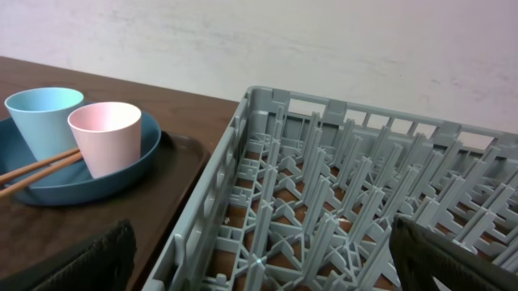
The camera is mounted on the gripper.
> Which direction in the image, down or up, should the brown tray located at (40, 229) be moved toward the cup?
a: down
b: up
b
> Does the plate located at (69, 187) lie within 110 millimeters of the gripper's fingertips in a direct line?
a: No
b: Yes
a
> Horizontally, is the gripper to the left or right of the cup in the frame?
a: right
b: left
a
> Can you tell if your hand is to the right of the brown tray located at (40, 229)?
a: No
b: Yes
b
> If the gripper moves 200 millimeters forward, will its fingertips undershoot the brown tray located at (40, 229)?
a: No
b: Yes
a
